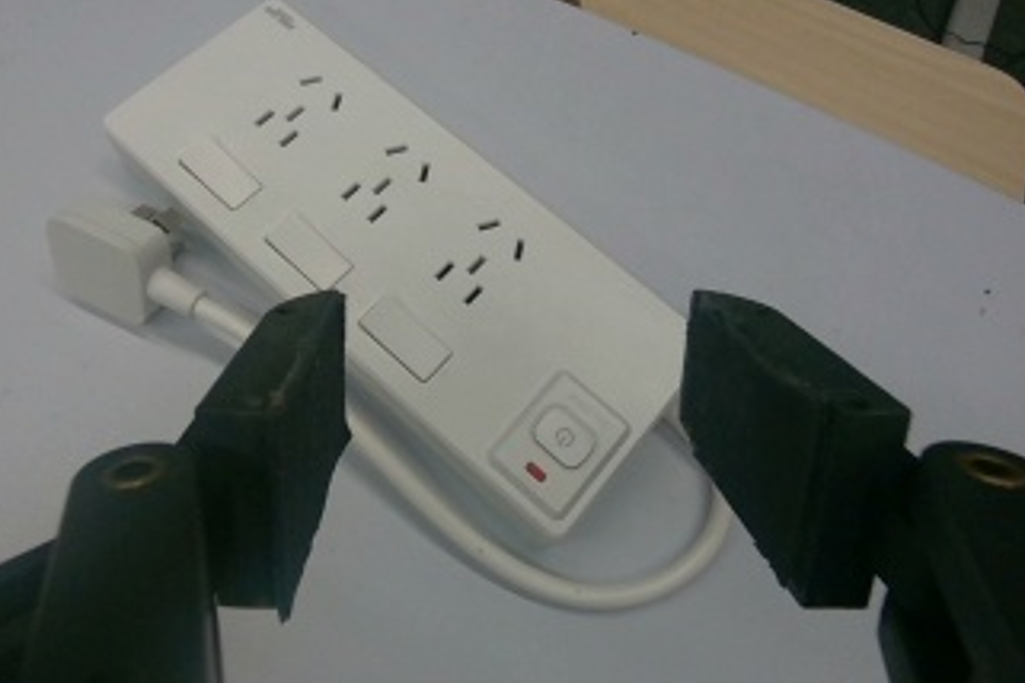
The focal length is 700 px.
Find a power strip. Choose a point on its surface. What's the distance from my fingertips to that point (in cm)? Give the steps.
Where the fingertips would meet: at (507, 339), depth ≈ 11.2 cm
Power strip: at (416, 256), depth ≈ 23.4 cm
Forward = object depth − fingertip depth = 23.4 − 11.2 = 12.2 cm
Right of the fingertips ≈ -2.1 cm
Down from the fingertips ≈ -2.1 cm
Total distance = √(forward² + right² + down²) = √(12.2² + (-2.1)² + (-2.1)²) = 12.6 cm
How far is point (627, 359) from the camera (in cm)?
22.5
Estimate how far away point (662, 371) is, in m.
0.22
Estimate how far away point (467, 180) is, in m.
0.25
